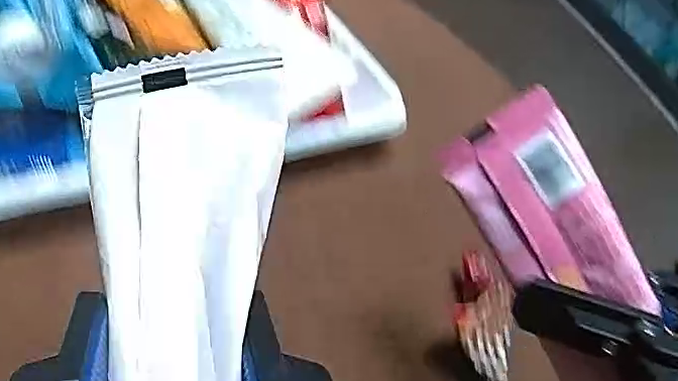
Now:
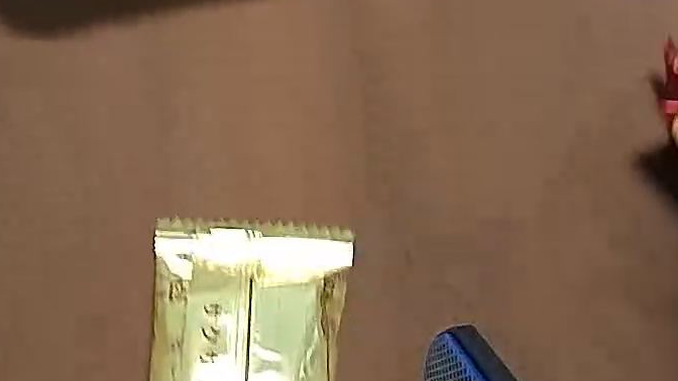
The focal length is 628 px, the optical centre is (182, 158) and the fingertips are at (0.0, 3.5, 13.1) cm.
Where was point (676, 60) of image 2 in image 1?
[472, 266]
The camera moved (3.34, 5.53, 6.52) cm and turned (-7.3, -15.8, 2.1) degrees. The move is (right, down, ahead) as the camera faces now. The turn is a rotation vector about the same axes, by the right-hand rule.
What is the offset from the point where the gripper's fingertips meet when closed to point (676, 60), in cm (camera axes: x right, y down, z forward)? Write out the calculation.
Match in image 1: (472, 266)
Lens distortion: too large to triangulate
Depth ~ 20.2 cm
Right of the camera ~ 20.9 cm
Down from the camera ~ -4.1 cm
Offset = (right, down, depth) - fingertips = (20.9, -4.1, 20.2) - (0.0, 3.5, 13.1) = (20.9, -7.6, 7.1) cm
Between the fingers? no
